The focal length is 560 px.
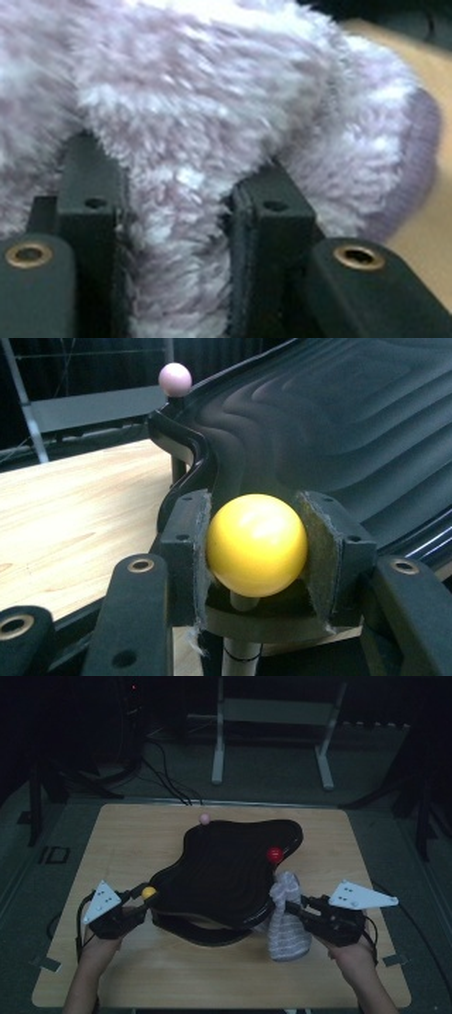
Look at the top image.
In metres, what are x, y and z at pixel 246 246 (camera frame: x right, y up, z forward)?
(0.003, -0.011, 0.085)

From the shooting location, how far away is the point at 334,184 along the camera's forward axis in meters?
0.120

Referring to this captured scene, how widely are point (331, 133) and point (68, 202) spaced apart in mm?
61

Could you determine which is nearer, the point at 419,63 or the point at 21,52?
the point at 21,52

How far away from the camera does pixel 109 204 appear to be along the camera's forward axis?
0.078 m

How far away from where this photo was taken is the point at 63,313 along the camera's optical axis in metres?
0.059

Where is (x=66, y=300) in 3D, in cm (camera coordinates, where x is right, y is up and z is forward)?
(-1.8, -1.5, 6.1)

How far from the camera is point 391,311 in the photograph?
0.067 meters

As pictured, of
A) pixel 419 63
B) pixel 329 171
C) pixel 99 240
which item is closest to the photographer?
pixel 99 240

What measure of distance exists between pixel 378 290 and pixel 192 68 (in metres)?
0.044

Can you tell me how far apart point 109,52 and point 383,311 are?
0.057 m

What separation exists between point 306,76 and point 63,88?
42mm

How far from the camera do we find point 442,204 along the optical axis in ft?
1.348

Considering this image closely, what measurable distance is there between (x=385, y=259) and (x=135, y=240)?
3.6 cm

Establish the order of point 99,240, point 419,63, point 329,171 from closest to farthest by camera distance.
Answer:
point 99,240 < point 329,171 < point 419,63

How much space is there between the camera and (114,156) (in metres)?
0.093

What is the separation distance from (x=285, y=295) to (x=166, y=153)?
28mm

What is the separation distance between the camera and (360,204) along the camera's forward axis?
11.9 cm

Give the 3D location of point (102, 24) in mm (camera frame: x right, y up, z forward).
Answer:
(-22, 25, 95)

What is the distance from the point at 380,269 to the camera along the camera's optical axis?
75 millimetres

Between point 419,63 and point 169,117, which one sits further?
point 419,63

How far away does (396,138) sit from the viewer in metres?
0.122
